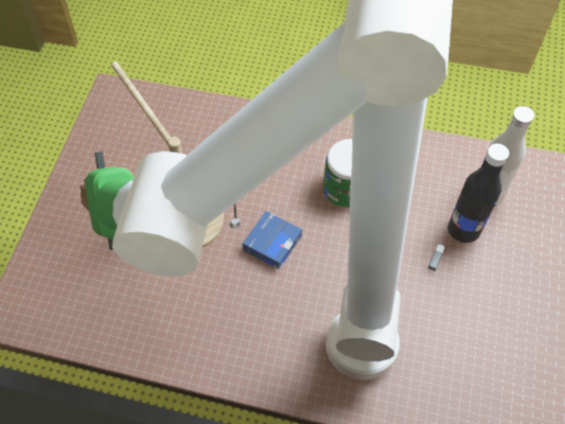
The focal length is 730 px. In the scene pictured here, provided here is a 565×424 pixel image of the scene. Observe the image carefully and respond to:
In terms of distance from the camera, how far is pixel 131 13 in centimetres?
282.9

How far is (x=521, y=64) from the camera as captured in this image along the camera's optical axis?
8.659 ft

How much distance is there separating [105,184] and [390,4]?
1.361 feet

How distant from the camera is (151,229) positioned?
0.691m

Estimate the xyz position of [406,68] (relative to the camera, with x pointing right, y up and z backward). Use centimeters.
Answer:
(10.1, 11.7, -61.0)

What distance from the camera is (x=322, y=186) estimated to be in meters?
1.393

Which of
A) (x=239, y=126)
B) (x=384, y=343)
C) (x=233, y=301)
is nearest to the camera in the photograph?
(x=239, y=126)

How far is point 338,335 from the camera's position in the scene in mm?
1117

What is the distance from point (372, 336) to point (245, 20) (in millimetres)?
1975

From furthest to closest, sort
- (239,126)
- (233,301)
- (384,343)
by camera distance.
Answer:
(233,301) > (384,343) > (239,126)

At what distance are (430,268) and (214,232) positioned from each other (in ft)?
1.276

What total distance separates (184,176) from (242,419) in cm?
142.6

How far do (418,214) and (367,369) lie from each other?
336 mm

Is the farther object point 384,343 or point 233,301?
point 233,301

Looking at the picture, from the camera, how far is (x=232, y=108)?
150.3 cm

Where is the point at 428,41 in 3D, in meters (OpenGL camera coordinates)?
(0.113, 0.132, -0.582)

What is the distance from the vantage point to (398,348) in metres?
1.198

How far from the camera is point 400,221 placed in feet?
2.788

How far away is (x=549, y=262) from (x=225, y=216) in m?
0.581

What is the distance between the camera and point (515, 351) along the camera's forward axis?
123.5 cm

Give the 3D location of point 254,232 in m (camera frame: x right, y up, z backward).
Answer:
(-0.050, -0.037, -1.315)

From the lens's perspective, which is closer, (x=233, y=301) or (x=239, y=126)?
(x=239, y=126)

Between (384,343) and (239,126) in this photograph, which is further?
(384,343)
